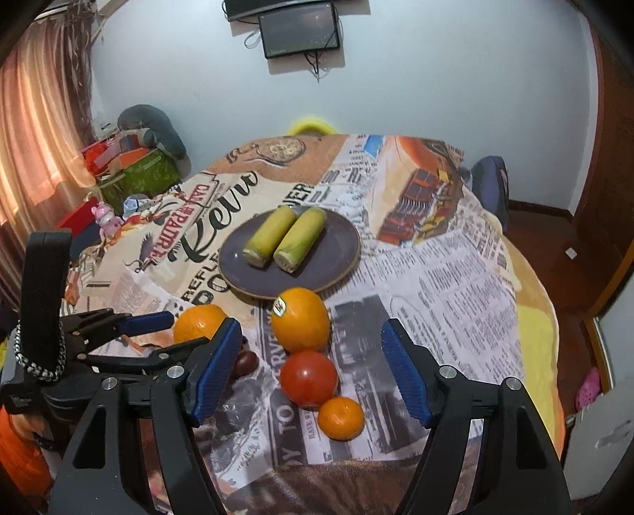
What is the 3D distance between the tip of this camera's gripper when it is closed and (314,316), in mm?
82

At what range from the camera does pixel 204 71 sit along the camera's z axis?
41.18 inches

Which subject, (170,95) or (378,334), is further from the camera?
(170,95)

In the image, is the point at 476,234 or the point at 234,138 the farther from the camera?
the point at 234,138

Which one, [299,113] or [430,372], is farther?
[299,113]

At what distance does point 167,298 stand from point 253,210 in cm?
23.0

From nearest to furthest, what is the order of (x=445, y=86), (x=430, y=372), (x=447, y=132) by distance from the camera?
(x=430, y=372), (x=445, y=86), (x=447, y=132)

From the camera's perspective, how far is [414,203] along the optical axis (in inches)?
15.80

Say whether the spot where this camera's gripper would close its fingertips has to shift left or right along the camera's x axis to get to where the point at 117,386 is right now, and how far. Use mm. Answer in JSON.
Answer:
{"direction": "left", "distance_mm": 65}

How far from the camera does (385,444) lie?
6.18 inches

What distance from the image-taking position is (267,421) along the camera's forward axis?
17.8 cm

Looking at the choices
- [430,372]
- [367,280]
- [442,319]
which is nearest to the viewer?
[430,372]

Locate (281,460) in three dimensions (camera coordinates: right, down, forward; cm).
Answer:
(-2.3, 15.9, 14.8)

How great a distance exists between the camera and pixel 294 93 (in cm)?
112.6

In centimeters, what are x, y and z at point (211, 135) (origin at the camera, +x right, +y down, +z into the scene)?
(-64.0, -82.2, 134.8)

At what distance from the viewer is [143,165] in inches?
47.35

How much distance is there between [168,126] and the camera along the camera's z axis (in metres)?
1.233

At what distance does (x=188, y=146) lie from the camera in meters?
1.413

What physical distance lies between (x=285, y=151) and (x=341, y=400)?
0.599 meters

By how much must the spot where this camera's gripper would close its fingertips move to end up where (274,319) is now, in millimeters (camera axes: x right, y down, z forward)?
(-32, 13, 80)

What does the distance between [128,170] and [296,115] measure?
106.1cm

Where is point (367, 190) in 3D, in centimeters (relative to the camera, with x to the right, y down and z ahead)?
(10.8, -13.5, 43.6)

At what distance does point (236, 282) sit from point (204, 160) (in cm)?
152.7

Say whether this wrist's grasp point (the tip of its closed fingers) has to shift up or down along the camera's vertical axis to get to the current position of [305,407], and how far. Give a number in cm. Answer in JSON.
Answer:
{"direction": "down", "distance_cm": 9.2}

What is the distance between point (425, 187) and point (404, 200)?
0.069 meters

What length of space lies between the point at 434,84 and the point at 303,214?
4.131 ft

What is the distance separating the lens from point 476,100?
0.909 metres
